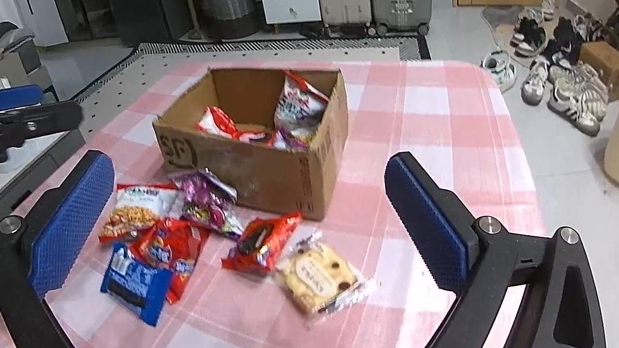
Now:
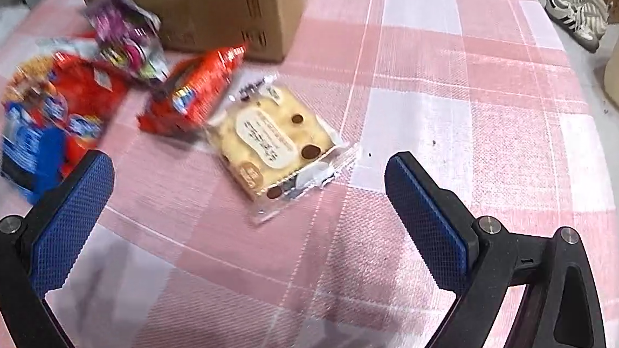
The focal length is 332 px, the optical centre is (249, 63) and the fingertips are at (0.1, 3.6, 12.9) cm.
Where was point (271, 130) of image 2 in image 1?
[319, 272]
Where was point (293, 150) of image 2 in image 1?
[333, 284]
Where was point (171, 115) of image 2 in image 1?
[254, 265]
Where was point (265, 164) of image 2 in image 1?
[316, 294]
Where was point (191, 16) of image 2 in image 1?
[259, 189]
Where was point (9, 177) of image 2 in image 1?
[119, 297]
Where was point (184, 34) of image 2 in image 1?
[250, 196]
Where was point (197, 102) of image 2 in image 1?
[270, 255]
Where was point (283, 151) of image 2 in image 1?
[327, 286]
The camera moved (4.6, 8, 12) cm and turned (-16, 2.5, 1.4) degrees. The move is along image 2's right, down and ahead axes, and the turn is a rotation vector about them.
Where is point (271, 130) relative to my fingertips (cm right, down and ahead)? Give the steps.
Same point in image 1: (319, 272)
Lens distortion: too large to triangulate
Depth by eye ≈ 20.9 cm
Right of the camera = (x - centre x) × depth / focal length = (271 - 249) × 20.9 / 332 = 1.4 cm
Down from the camera = (y - centre y) × depth / focal length = (130 - 63) × 20.9 / 332 = 4.2 cm
From the fingertips = (right, down, depth) - fingertips = (1.4, 4.2, 20.9) - (0.1, 3.6, 12.9) = (1.3, 0.6, 8.0) cm
Between the fingers? no
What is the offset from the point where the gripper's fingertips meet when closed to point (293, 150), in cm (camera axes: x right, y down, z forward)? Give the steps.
Same point in image 1: (333, 284)
Lens distortion: too large to triangulate
Depth by eye ≈ 19.4 cm
Right of the camera ≈ 2.7 cm
Down from the camera ≈ 5.2 cm
From the fingertips = (right, down, depth) - fingertips = (2.7, 5.2, 19.4) - (0.1, 3.6, 12.9) = (2.6, 1.6, 6.5) cm
Between the fingers? no
